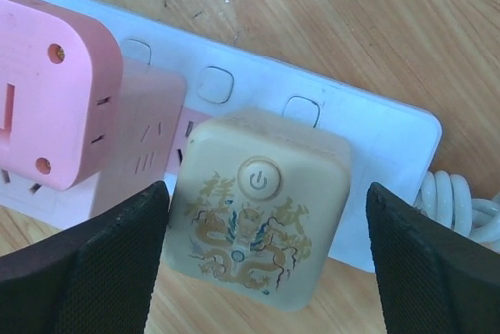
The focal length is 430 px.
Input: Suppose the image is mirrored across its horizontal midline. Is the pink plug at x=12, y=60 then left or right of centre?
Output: left
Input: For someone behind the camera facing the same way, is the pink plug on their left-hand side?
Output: yes
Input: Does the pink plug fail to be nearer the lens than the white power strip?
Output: no
